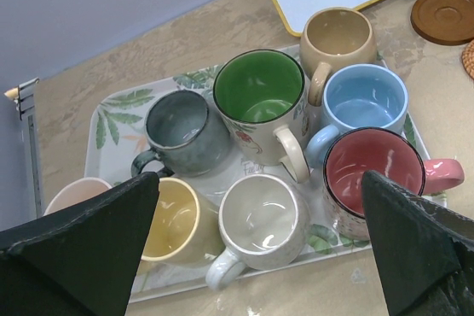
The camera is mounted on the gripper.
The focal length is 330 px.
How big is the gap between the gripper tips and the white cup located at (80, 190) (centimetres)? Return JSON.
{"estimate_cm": 31.3}
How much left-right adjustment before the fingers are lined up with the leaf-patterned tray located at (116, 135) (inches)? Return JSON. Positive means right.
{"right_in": -9.2}
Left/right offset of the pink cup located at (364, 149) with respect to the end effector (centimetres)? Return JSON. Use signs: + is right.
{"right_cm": 9.6}
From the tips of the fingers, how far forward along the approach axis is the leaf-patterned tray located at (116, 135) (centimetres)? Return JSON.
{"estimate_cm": 24.3}
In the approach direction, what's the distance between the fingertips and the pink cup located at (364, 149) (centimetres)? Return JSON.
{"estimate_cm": 12.0}
